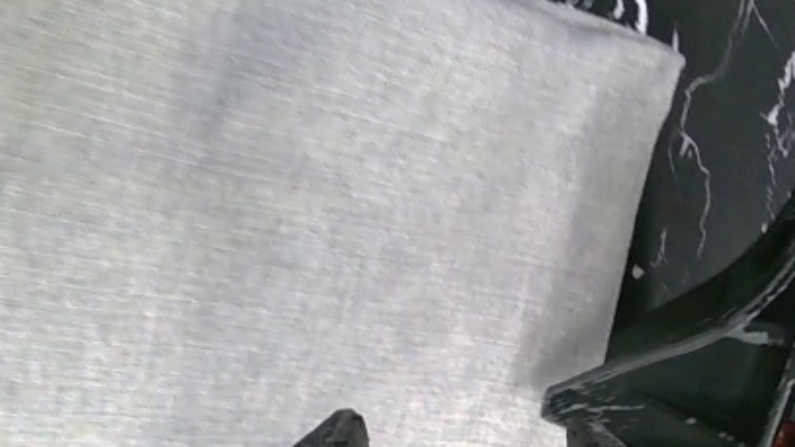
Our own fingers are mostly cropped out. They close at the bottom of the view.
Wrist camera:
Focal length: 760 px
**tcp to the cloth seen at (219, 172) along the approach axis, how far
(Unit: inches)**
4.6 inches

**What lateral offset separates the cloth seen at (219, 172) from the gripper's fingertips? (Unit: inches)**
3.3 inches to the left

